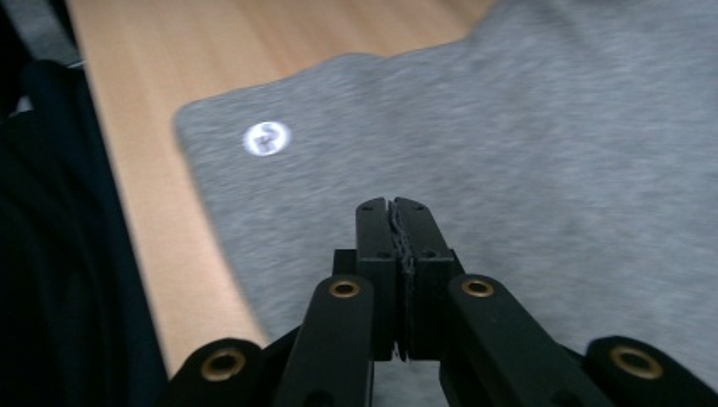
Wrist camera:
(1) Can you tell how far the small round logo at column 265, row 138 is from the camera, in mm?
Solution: about 155 millimeters
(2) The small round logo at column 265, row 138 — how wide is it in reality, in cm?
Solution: about 2.0 centimeters
